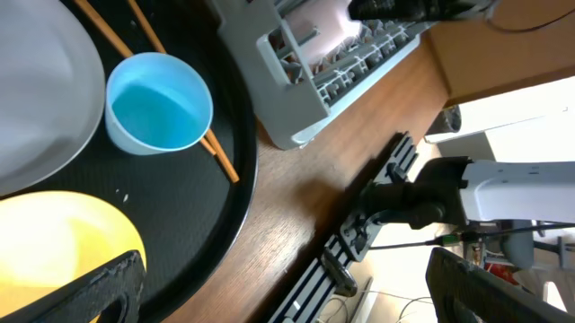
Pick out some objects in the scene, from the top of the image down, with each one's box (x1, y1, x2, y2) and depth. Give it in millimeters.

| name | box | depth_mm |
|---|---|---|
| black round tray | [16, 0, 257, 321] | 306 |
| wooden chopstick | [75, 0, 217, 156] | 280 |
| wooden chopstick | [128, 0, 239, 183] | 304 |
| white plate | [0, 0, 105, 196] | 248 |
| gray dish rack | [212, 0, 431, 150] | 336 |
| light blue cup | [105, 53, 213, 155] | 286 |
| yellow plate | [0, 191, 146, 318] | 229 |

